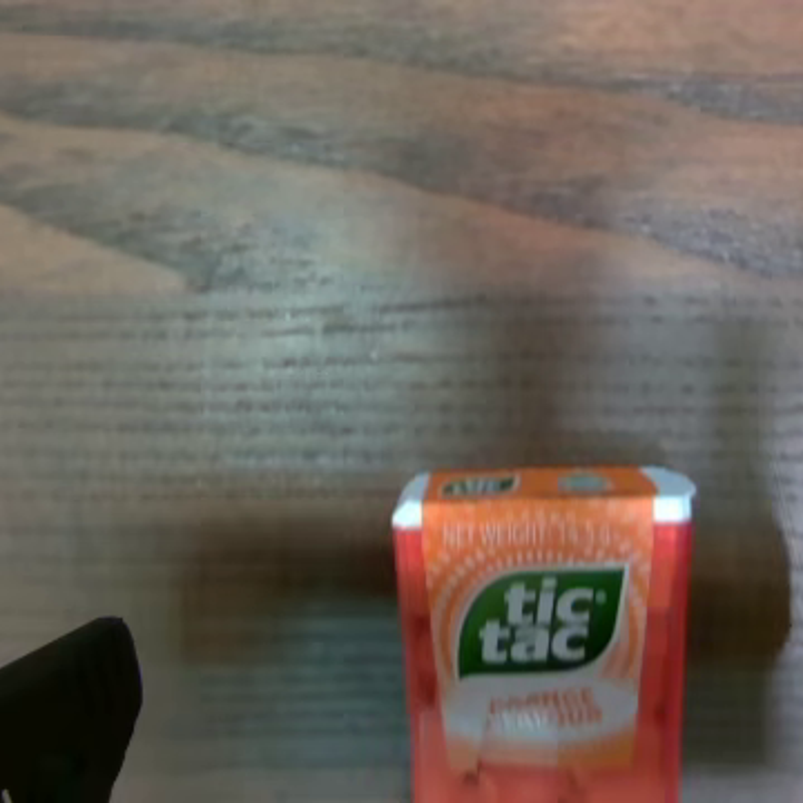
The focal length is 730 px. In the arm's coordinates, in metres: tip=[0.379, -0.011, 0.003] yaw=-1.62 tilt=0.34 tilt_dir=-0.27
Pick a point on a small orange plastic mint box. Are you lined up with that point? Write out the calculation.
Small orange plastic mint box: pixel (543, 549)
Where the gripper would land: (472, 670)
Error right in the picture ~ 0.009 m
Error up in the picture ~ 0.018 m
Picture right, in the arm's axes = (cos(yaw), sin(yaw)) = (cos(-1.62), sin(-1.62)) = (-0.049, -0.999)
Picture up, in the arm's axes = (-sin(yaw), cos(yaw)) = (0.999, -0.049)
Move = error right * picture right + error up * picture up = 0.009 * (-0.049, -0.999) + 0.018 * (0.999, -0.049) = (0.018, -0.010) m
Target = tip + move = (0.379, -0.011) + (0.018, -0.010) = (0.397, -0.021) m
Length of the move = sqrt(0.018**2 + (-0.010)**2) = 0.021 m
Lined up (within 0.02 m)? 0.021 >= 0.02, so no
